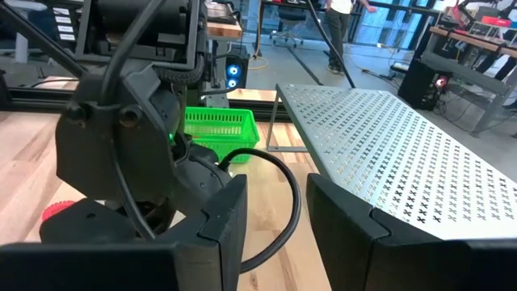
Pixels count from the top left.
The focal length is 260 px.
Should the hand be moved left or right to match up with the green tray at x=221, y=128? left
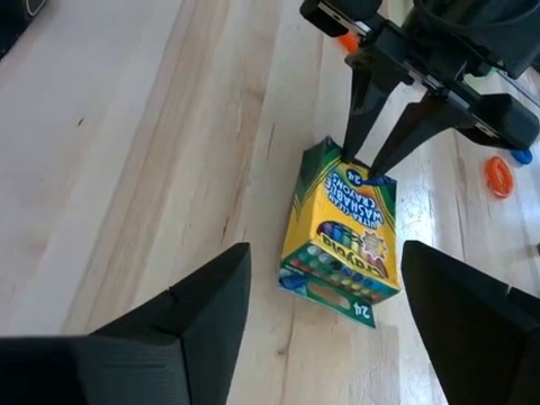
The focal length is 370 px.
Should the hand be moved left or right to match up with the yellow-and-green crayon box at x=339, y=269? right
